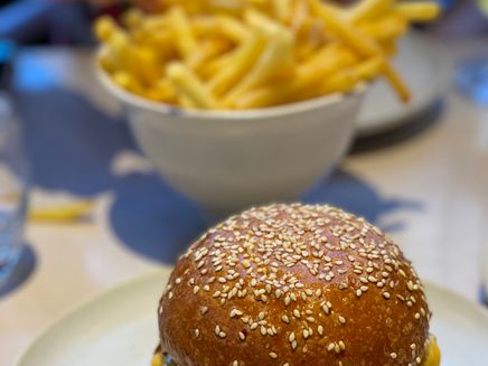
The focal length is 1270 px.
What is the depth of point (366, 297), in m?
0.537
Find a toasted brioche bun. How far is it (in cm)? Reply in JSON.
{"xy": [296, 309], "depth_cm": 52.8}
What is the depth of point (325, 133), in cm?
69.9
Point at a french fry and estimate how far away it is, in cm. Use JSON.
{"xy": [263, 66], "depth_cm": 66.2}
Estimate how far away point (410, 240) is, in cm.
75.0
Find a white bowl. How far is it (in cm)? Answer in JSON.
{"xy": [242, 147], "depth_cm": 68.4}
